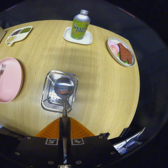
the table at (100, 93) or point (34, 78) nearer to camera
point (34, 78)
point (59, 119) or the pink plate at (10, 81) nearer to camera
point (59, 119)
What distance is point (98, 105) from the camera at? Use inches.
11.4
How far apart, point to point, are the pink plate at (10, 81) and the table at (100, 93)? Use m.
0.368
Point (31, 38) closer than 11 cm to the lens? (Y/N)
N.
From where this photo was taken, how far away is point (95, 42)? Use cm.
33.4
